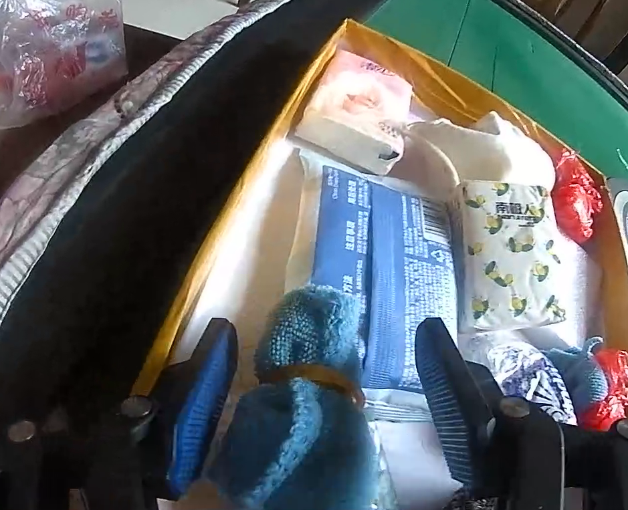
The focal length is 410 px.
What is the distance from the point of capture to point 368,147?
0.20m

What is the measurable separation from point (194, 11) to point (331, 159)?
1637 millimetres

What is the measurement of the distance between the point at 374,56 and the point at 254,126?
9.5cm

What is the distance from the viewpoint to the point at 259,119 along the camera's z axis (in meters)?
0.21

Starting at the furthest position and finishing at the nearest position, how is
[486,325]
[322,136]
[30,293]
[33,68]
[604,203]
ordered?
[33,68] > [604,203] > [322,136] > [486,325] > [30,293]

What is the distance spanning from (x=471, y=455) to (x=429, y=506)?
72 mm

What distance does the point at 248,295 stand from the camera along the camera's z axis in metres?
0.16

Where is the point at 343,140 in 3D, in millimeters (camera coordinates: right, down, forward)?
(15, -58, 203)

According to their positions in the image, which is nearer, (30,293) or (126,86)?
(30,293)

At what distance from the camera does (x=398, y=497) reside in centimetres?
12.4

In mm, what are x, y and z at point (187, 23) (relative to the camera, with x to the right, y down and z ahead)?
(-508, -901, 1391)

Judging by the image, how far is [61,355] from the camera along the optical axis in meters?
0.12

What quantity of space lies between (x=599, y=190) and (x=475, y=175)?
14.0 cm

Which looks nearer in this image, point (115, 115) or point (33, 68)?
point (115, 115)

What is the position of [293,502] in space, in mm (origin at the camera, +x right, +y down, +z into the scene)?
(-5, 58, 84)

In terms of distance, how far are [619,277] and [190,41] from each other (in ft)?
1.01

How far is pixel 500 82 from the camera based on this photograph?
1.169ft

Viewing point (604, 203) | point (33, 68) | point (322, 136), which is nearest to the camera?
point (322, 136)

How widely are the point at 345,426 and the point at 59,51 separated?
57.9 centimetres

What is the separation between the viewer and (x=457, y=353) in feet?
0.33

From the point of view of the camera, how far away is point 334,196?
0.594ft

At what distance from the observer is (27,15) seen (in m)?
0.36

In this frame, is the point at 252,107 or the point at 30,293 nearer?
the point at 30,293
